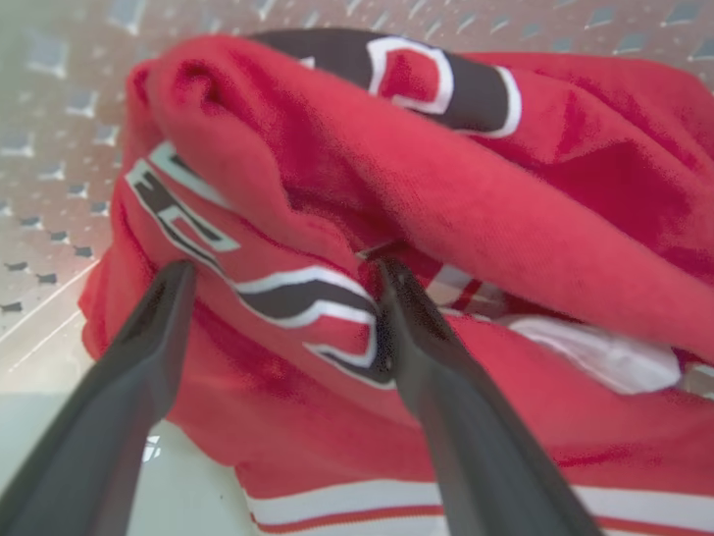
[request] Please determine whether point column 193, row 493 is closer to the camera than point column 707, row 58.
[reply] no
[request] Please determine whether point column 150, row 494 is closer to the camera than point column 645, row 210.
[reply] no
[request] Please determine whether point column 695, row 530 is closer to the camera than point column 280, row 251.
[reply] no
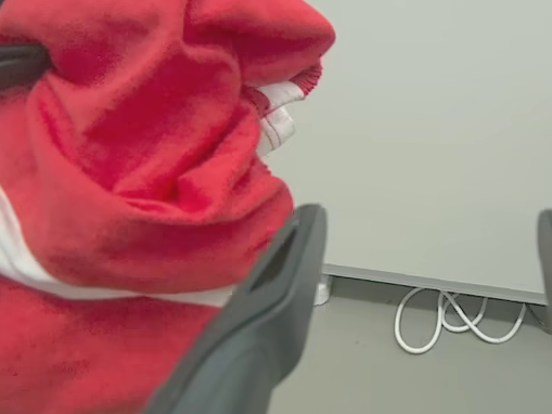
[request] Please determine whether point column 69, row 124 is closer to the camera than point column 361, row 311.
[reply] yes
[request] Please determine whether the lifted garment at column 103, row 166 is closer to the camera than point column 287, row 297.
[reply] no
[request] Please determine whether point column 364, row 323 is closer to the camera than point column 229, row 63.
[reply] no
